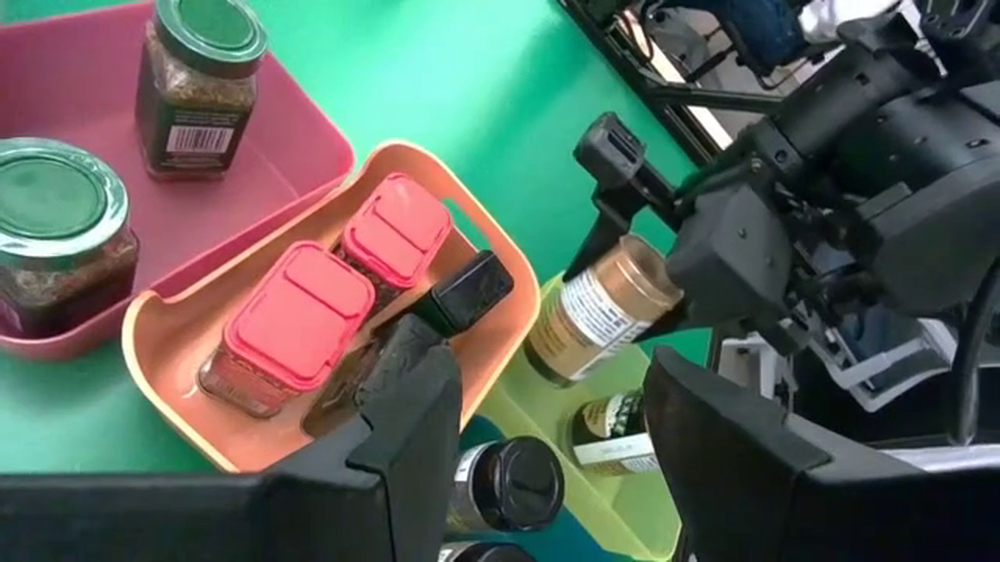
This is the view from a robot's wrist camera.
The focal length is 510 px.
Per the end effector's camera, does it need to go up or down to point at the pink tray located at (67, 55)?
up
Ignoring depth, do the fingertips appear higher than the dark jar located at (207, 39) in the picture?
no
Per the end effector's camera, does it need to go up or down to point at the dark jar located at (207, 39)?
up
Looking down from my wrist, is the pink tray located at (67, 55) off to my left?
yes
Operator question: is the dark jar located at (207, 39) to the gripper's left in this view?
yes
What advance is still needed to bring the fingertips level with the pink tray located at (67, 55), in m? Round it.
0.17 m
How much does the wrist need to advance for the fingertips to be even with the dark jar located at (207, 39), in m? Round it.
0.15 m
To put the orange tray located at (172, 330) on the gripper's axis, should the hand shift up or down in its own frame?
down
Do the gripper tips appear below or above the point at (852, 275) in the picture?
below
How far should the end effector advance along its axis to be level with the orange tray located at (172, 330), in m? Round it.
0.13 m
